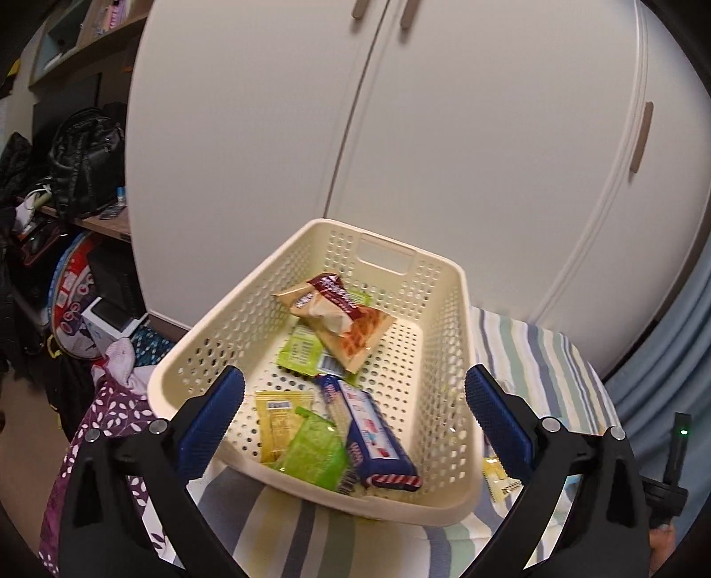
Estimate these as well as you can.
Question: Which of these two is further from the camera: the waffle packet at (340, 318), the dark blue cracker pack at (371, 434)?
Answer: The waffle packet is the farther one.

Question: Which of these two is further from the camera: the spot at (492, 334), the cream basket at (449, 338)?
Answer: The spot at (492, 334) is the farther one.

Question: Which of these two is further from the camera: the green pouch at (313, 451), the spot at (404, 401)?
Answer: The spot at (404, 401) is the farther one.

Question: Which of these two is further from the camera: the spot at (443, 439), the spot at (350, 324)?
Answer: The spot at (350, 324) is the farther one.

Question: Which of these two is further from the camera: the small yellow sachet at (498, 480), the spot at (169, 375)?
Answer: The small yellow sachet at (498, 480) is the farther one.

